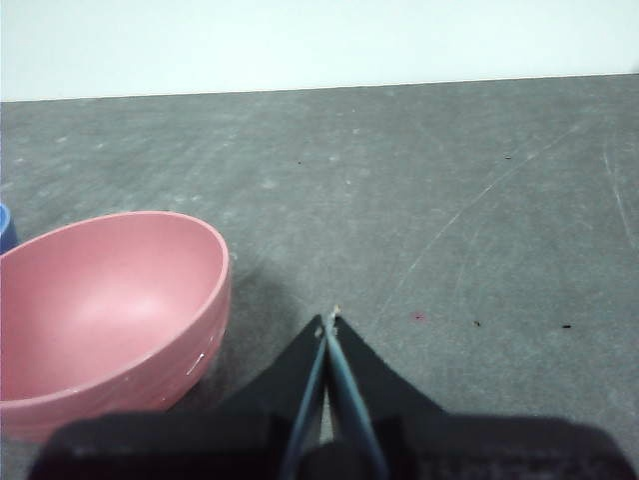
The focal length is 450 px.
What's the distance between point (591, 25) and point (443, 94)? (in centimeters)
23.3 centimeters
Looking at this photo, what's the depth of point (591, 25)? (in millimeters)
657 millimeters
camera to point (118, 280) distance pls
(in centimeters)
30.4 centimeters
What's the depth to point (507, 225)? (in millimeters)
377 millimeters
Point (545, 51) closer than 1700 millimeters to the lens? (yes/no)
yes
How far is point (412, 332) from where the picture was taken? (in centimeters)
29.0 centimeters
